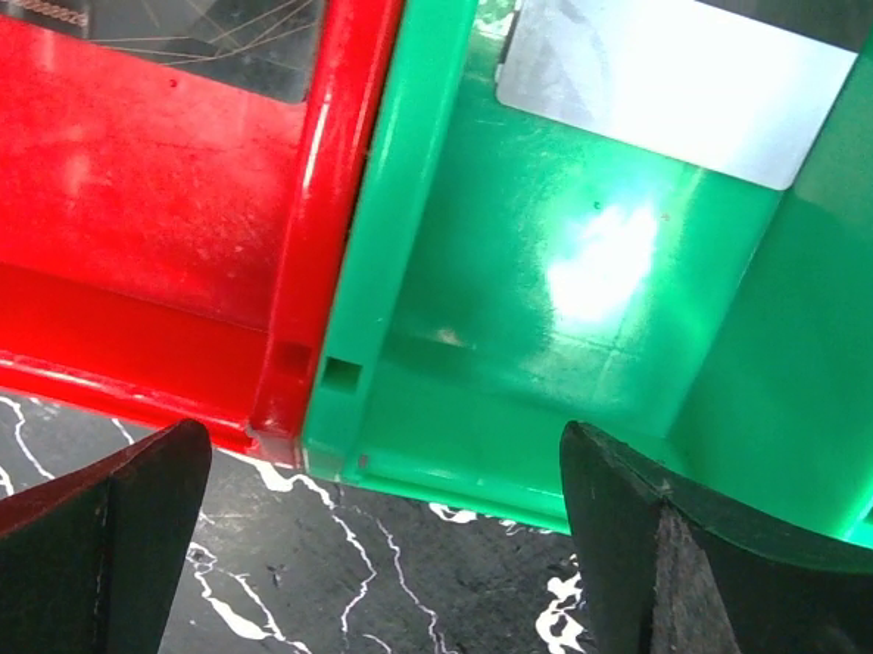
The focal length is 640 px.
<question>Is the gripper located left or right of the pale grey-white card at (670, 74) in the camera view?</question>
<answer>left</answer>
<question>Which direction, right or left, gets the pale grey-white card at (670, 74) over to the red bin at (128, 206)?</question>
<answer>left</answer>
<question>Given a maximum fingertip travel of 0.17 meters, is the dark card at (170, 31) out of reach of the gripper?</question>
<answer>no</answer>
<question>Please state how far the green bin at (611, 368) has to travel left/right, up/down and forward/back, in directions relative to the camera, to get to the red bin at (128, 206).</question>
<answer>0.145 meters left / 0.047 meters up / 0.015 meters back</answer>
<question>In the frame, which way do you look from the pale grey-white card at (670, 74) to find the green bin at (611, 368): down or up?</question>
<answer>down</answer>
